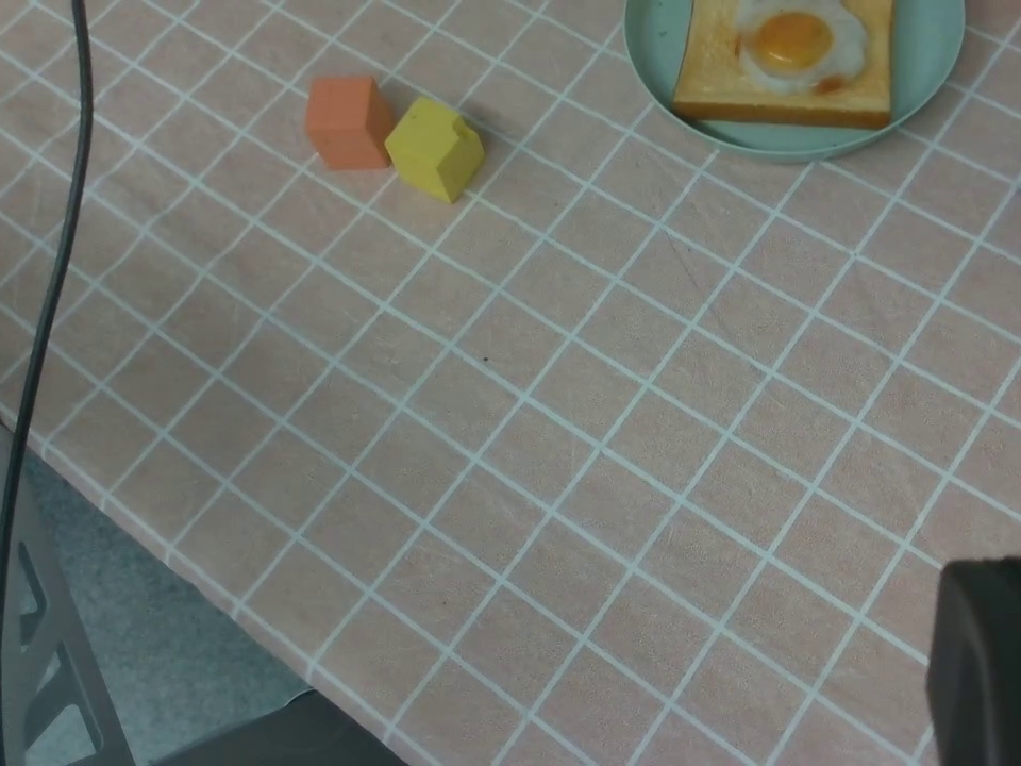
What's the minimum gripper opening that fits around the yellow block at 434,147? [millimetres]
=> I'd put it at 47 millimetres.
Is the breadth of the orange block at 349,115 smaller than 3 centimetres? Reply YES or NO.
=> NO
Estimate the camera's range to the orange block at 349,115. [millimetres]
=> Approximately 521 millimetres.
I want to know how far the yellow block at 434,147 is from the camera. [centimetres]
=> That's 51.0 centimetres.
